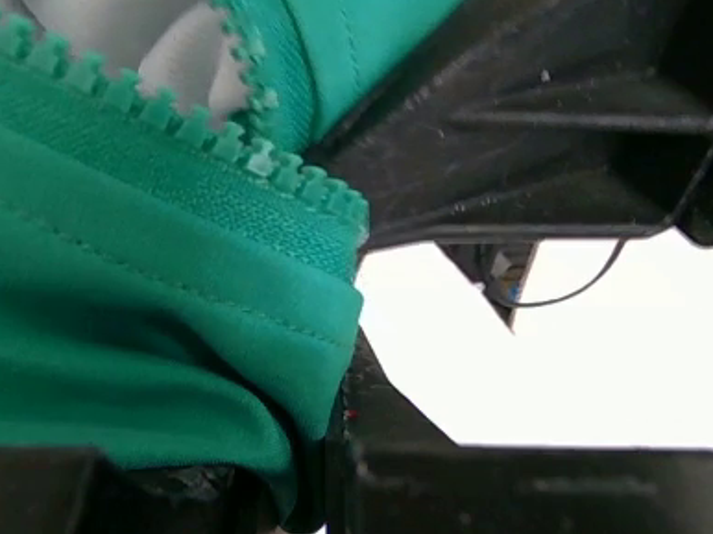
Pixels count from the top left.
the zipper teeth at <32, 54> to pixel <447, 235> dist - 3.1 inches
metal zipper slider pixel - No metal zipper slider in view
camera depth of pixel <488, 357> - 17.2 inches
